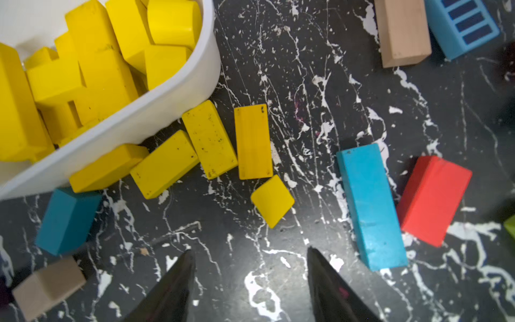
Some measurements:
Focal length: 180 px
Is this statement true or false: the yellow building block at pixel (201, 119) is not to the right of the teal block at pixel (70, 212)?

False.

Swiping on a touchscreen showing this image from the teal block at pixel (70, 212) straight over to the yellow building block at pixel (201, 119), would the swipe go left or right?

Right.

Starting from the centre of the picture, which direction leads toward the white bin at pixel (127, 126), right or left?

Left.

